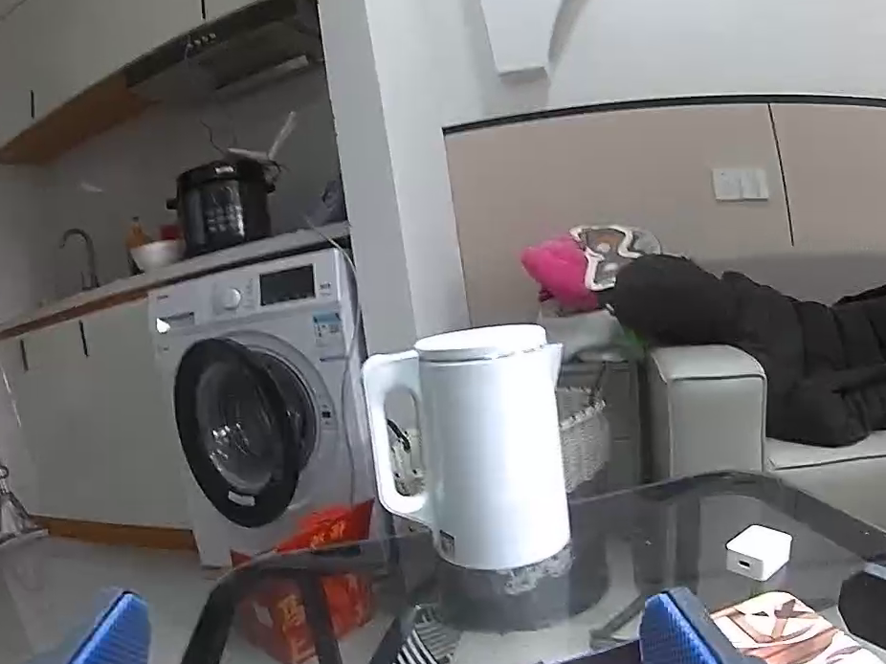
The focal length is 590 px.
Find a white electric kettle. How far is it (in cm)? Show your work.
Location: (493, 507)
Edge pixels: (374, 461), (559, 442)
Apparent span = sqrt((559 - 374)^2 + (461 - 442)^2) = 186 px
True span ≈ 18.4 cm
Distance = focal length * true span / apparent span = 590 * 18.4 / 186 = 58.4 cm
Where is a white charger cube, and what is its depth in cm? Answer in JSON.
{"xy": [759, 550], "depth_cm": 43.8}
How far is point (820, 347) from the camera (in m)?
1.025
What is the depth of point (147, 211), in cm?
211.2
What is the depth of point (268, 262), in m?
1.354
